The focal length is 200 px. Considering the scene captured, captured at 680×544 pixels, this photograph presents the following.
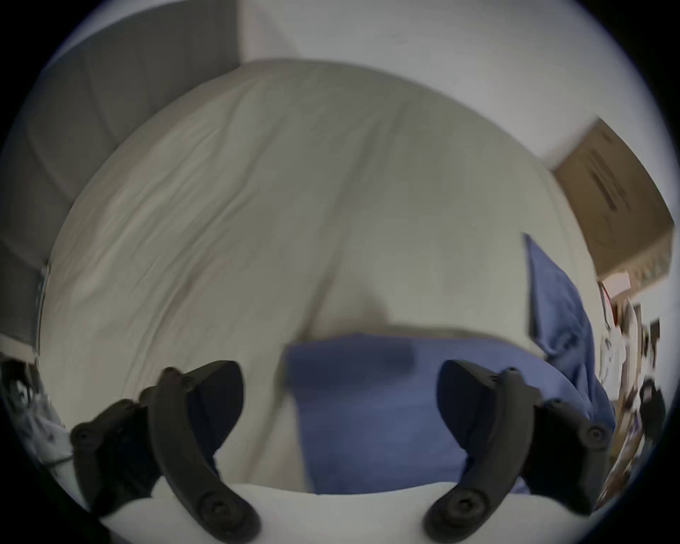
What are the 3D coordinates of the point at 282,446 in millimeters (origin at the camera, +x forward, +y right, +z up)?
(98, -39, -116)

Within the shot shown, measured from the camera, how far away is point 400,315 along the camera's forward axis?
146 mm

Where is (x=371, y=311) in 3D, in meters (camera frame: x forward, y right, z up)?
(0.144, 0.023, -0.028)

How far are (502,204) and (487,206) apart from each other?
50 mm

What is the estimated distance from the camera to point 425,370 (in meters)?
0.128

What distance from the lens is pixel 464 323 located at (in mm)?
152

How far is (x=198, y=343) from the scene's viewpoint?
114 mm

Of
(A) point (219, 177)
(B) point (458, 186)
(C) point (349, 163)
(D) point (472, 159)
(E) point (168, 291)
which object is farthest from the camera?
(D) point (472, 159)

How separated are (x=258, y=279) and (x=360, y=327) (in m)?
0.081

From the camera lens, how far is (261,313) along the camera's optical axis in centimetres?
13.0

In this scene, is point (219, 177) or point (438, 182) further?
point (438, 182)

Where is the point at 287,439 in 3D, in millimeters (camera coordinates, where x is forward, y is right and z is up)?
(101, -35, -111)

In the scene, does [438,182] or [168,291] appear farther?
[438,182]

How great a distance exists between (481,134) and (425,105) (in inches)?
6.88

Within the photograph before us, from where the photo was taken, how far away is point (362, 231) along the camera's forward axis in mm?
169

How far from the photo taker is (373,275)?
0.508 feet

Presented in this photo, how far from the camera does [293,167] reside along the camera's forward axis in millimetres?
186

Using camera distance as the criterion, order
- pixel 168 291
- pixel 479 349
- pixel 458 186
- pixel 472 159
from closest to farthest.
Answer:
pixel 168 291, pixel 479 349, pixel 458 186, pixel 472 159

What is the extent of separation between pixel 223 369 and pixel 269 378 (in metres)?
0.047

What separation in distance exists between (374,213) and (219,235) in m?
0.138

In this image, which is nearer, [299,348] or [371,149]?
[299,348]

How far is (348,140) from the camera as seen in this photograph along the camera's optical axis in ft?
0.723

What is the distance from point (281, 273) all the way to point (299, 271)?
0.013 m
